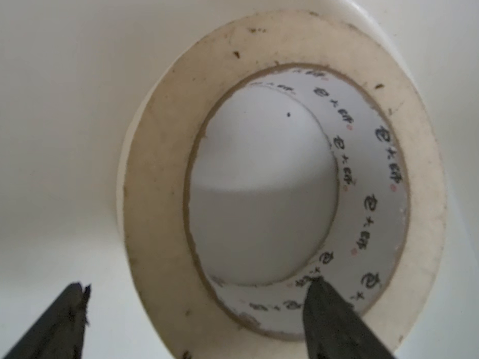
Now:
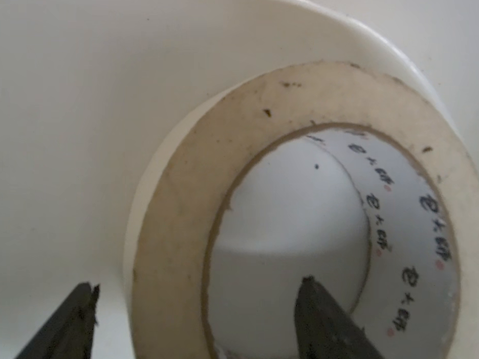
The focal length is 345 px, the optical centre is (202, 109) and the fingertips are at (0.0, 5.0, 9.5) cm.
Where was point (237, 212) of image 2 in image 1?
[213, 141]
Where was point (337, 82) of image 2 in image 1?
[298, 28]
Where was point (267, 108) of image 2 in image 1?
[236, 50]
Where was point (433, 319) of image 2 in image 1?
[388, 234]
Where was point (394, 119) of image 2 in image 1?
[349, 60]
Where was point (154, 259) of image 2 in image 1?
[142, 181]
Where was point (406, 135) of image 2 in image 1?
[360, 73]
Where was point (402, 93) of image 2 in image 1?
[356, 37]
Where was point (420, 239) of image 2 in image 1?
[377, 167]
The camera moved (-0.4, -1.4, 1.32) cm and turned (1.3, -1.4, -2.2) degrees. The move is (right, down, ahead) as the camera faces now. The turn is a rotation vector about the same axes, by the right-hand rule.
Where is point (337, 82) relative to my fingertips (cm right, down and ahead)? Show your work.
Same point in image 1: (298, 28)
Lens distortion: small
With the camera's turn undone = (298, 28) rotated by (-1.3, 1.4, 2.2) degrees = (310, 40)
Parallax in y = 40 - 82 = -42 px
Pixels from centre = 40 - 109 = -69 px
Depth = (focal length × move down - pixels from centre × move ahead) / parallax = (345 × (-1.4) - (-69) × 1.32) / (-42) = (-483 - (-91.08)) / (-42) = -391.92 / (-42) = 9.3 cm
Right of the camera = (x - centre x) × depth / focal length = (337 - 202) × 9.3 / 345 = 3.6 cm
Down from the camera = (y - centre y) × depth / focal length = (82 - 109) × 9.3 / 345 = -0.7 cm
Offset = (right, down, depth) - fingertips = (3.6, -0.7, 9.3) - (0.0, 5.0, 9.5) = (3.6, -5.7, -0.2) cm
If I closed now, would that point be between the fingertips? no
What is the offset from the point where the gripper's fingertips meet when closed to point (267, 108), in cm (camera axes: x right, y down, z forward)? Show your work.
Same point in image 1: (236, 50)
Lens distortion: small, but non-square pixels can throw off triangulation
Depth ≈ 9.5 cm
Right of the camera = (x - centre x) × depth / focal length = (267 - 202) × 9.5 / 345 = 1.8 cm
Down from the camera = (y - centre y) × depth / focal length = (108 - 109) × 9.5 / 345 = 0.0 cm
Offset = (right, down, depth) - fingertips = (1.8, 0.0, 9.5) - (0.0, 5.0, 9.5) = (1.8, -5.0, 0.0) cm
If I closed now, would that point be between the fingertips? no
